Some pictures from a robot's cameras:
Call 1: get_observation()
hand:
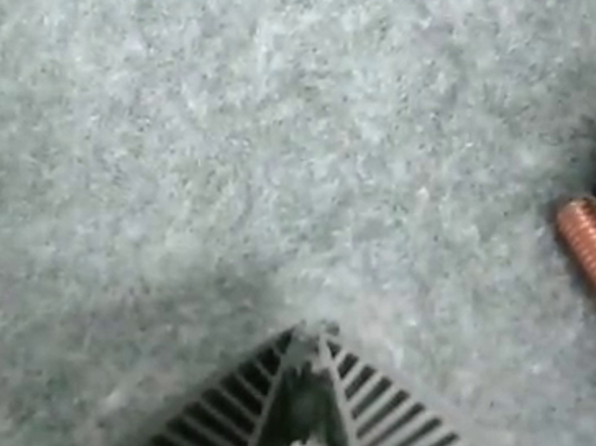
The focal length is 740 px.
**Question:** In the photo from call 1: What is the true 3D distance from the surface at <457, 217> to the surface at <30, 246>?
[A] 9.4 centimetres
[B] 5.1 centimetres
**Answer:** A

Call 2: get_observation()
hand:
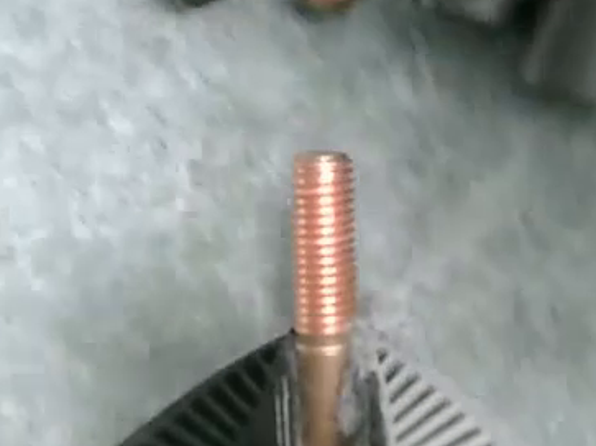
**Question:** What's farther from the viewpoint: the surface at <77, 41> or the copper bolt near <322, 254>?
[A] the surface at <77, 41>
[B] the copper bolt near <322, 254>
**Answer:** A

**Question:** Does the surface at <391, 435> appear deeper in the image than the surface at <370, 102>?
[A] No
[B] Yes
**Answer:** A

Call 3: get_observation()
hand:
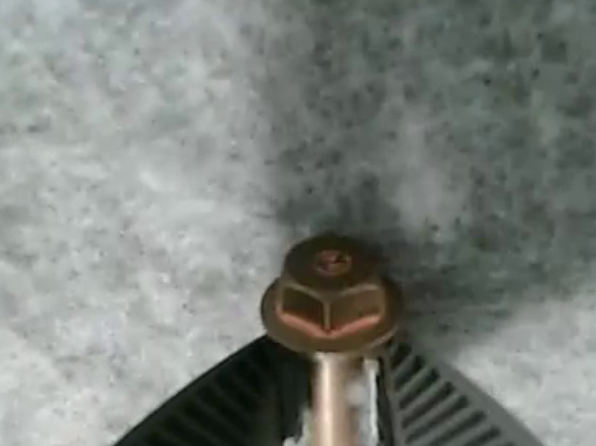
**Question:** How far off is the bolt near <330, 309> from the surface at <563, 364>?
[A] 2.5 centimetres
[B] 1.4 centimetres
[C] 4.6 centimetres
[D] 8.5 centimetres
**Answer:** C

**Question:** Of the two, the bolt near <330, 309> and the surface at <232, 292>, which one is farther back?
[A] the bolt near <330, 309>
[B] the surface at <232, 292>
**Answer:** B

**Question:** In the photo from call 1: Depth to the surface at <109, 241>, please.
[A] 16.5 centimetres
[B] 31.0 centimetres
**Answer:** A

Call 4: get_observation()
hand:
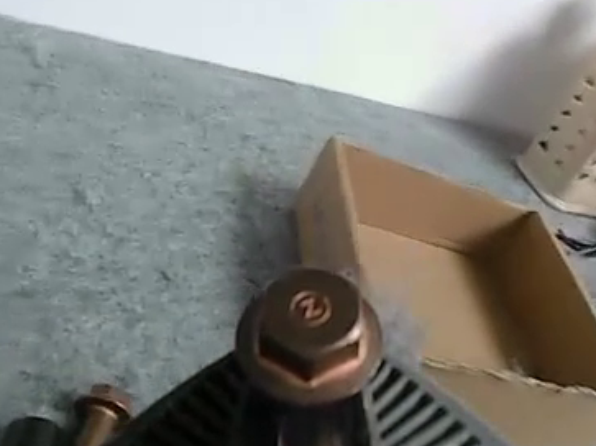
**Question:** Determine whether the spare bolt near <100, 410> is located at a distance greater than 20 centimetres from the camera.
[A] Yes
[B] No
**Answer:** A

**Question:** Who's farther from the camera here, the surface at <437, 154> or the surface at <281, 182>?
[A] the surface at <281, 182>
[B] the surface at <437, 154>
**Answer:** B

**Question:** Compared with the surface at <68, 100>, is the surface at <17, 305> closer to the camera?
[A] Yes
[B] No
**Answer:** A

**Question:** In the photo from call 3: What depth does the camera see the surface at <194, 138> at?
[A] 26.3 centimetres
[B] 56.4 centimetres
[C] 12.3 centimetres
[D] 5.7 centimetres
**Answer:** C

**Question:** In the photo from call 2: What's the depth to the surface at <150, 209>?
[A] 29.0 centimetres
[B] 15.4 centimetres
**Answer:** B

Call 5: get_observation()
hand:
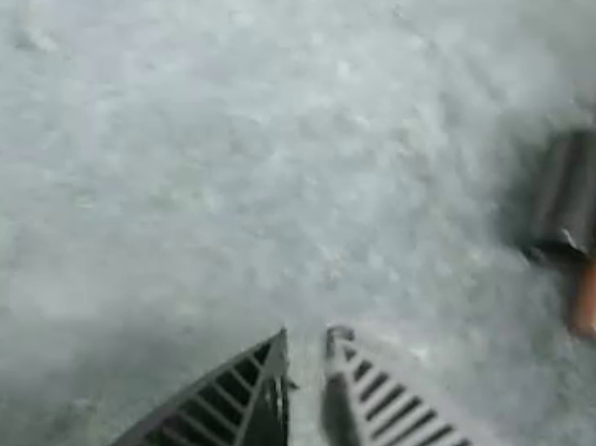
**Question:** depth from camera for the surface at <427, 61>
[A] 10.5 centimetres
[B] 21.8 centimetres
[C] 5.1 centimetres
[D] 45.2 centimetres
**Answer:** B

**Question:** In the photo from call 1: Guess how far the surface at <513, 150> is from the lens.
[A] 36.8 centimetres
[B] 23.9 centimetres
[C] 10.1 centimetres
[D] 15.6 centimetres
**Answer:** D

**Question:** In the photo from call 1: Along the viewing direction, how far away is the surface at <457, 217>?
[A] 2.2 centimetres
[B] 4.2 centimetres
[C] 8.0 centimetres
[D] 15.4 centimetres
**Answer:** D

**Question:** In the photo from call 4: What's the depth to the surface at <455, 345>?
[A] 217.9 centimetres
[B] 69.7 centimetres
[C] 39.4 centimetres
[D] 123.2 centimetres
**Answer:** C

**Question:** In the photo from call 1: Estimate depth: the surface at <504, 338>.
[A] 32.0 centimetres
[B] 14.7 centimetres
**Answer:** B

